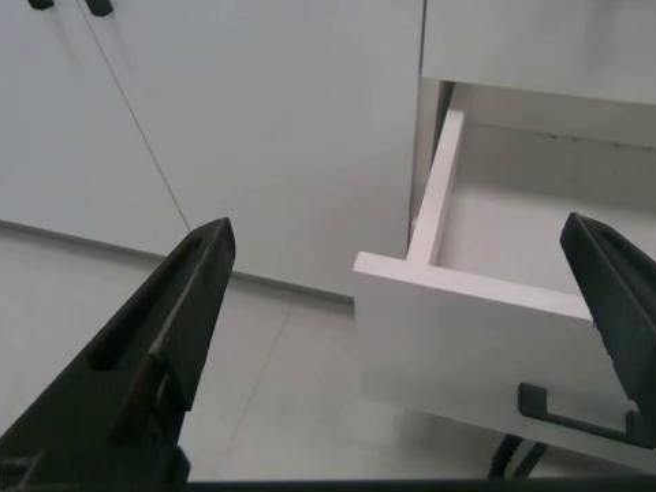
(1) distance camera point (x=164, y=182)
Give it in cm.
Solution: 69.8
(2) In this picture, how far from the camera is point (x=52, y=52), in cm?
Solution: 58.0
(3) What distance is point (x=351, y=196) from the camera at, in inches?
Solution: 23.7
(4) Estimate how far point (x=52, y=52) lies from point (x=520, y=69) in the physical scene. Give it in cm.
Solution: 54.9
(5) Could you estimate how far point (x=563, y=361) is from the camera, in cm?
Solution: 30.4
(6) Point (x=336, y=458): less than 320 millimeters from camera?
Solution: No.
